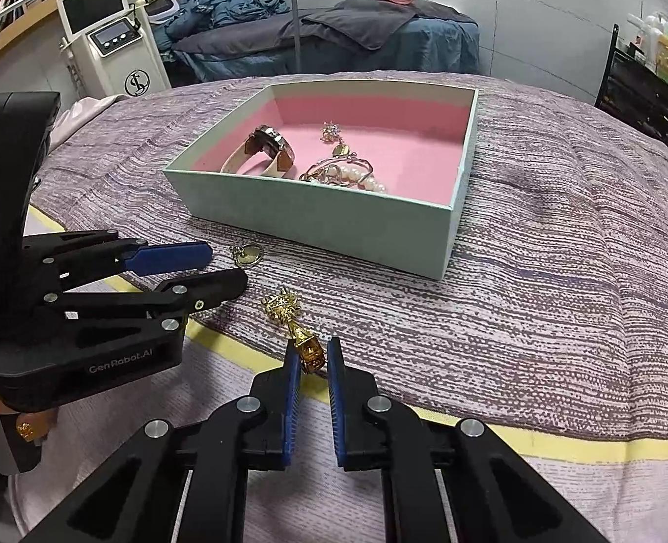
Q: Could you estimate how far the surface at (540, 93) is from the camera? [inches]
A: About 10.8 inches.
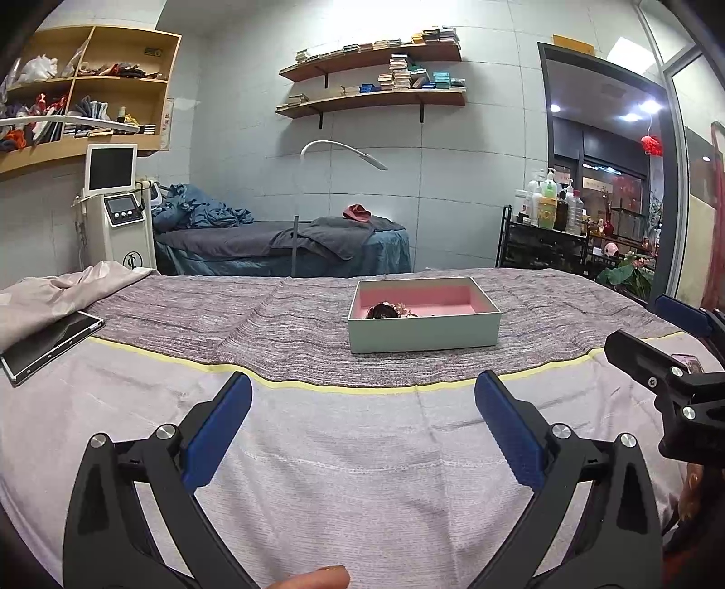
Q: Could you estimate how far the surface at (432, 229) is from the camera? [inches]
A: About 59.8 inches.
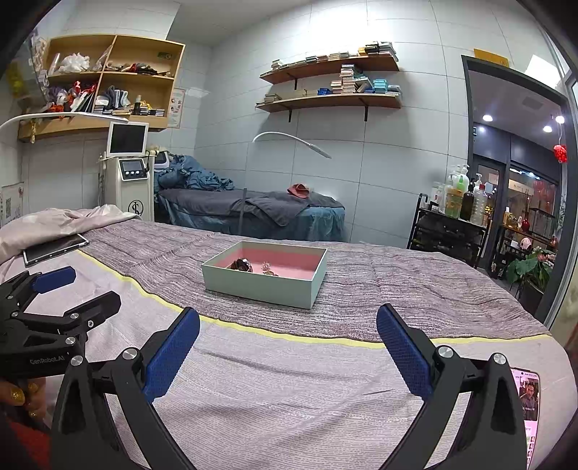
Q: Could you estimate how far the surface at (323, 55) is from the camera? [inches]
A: About 45.5 inches.
